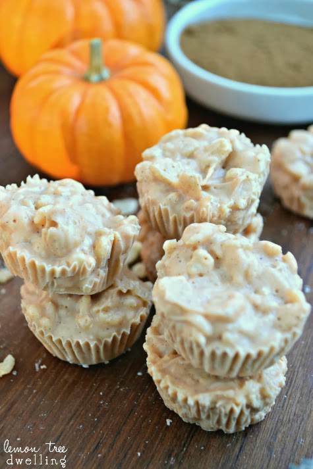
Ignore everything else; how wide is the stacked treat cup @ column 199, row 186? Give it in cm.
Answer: 5.3 cm
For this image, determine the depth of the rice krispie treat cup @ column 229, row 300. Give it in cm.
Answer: 26.2 cm
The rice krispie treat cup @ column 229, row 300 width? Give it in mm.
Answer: 50 mm
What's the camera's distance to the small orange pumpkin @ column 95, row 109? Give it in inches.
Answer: 14.4 in
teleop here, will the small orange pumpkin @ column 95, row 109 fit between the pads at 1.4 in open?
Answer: No
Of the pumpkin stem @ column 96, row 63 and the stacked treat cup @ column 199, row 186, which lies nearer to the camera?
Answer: The stacked treat cup
